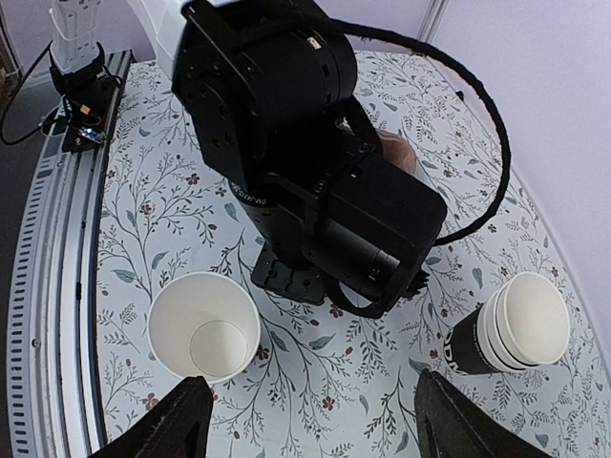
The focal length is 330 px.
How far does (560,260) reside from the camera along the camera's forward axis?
0.447 meters

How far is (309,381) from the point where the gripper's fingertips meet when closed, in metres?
0.245

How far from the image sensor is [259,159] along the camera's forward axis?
143 mm

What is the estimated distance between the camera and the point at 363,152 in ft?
0.542

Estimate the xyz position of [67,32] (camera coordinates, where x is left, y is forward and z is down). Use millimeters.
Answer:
(293, 274, -238)

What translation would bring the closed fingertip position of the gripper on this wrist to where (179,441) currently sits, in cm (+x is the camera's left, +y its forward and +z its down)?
(3.7, -1.9, 0.9)

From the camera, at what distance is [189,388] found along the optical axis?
85 millimetres

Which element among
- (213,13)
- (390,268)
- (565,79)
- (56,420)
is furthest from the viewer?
(565,79)

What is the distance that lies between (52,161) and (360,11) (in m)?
0.714

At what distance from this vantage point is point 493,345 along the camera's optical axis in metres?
0.245

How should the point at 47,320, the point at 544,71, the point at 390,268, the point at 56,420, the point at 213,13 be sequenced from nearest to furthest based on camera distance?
1. the point at 213,13
2. the point at 390,268
3. the point at 56,420
4. the point at 47,320
5. the point at 544,71

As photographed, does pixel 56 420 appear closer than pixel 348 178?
No

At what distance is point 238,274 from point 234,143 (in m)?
0.251

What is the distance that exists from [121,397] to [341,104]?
0.339m

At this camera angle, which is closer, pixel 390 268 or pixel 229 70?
pixel 229 70

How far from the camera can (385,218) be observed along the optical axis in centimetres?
14.0

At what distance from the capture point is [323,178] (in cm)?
15.2

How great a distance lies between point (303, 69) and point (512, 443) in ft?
0.476

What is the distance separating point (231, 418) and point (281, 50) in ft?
1.039

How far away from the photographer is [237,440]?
27.1 cm

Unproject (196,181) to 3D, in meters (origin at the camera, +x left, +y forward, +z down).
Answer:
(0.150, 0.422, -0.061)

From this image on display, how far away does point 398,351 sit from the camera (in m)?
0.342

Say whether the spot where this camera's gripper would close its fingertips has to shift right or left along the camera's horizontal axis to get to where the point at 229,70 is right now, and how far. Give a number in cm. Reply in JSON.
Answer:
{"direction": "left", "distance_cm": 3.1}

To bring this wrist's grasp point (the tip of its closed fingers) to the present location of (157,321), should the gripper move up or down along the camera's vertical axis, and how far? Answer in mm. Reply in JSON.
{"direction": "down", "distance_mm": 22}

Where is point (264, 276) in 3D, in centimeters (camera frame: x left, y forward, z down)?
(3.5, 26.9, 4.1)

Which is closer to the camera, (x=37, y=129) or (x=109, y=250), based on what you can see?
(x=109, y=250)

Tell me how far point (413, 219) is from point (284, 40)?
9.7cm
